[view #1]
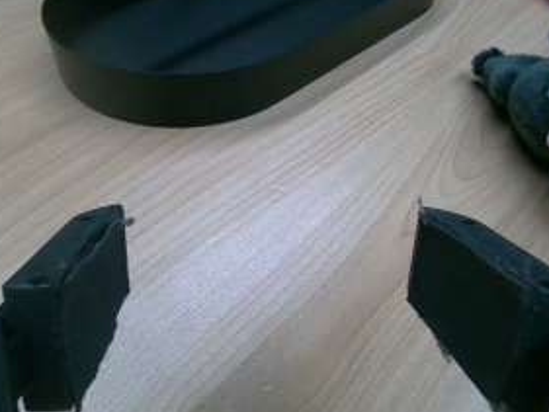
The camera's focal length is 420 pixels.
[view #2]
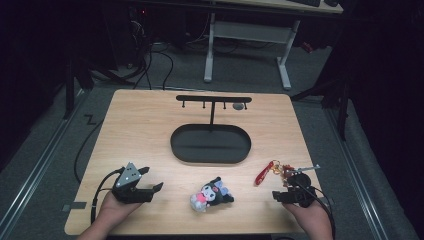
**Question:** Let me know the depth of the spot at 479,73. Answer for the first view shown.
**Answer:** approximately 24.3 centimeters

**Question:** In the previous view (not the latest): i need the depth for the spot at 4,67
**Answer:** approximately 22.9 centimeters

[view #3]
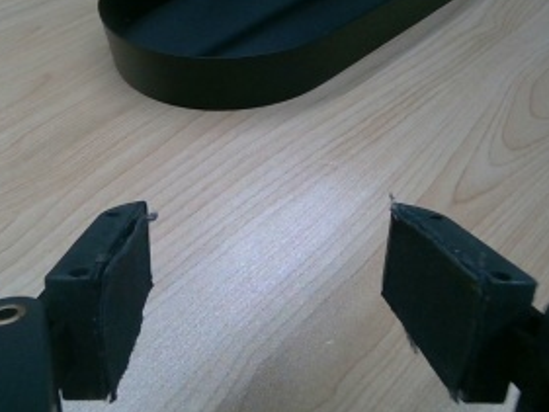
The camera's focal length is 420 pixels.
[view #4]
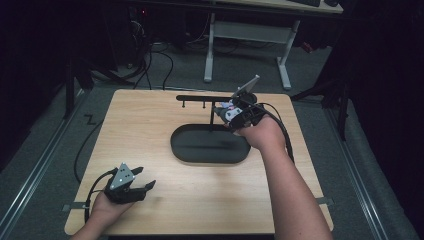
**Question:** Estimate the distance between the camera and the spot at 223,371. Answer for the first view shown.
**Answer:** approximately 13.4 centimeters

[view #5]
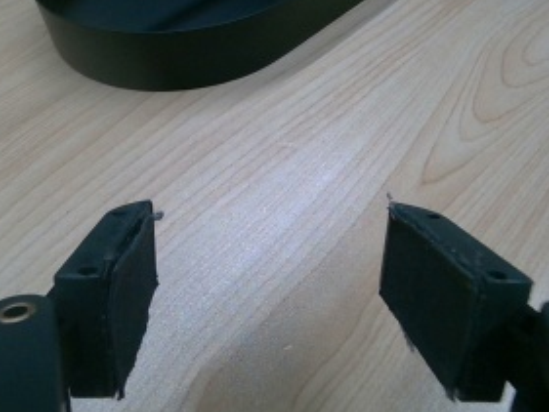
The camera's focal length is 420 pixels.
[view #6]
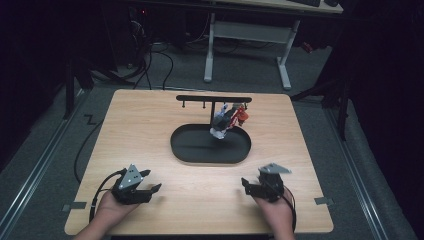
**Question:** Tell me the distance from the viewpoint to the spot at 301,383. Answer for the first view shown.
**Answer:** approximately 13.4 centimeters

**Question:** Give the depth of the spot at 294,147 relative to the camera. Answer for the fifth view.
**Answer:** approximately 17.8 centimeters

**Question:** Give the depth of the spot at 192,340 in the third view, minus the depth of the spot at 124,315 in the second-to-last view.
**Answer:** 6.7 centimeters

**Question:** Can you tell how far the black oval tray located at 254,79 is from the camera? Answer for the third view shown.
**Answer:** approximately 21.1 centimeters

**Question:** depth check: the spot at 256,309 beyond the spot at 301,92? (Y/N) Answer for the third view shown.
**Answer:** N

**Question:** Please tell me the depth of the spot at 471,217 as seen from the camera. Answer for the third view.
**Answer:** approximately 18.0 centimeters

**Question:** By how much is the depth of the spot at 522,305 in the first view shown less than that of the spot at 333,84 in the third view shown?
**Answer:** 16.7 centimeters

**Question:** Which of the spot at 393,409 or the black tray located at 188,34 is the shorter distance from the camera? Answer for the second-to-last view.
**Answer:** the spot at 393,409

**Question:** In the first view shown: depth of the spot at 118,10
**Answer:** approximately 27.2 centimeters

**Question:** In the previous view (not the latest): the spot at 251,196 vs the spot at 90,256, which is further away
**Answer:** the spot at 251,196

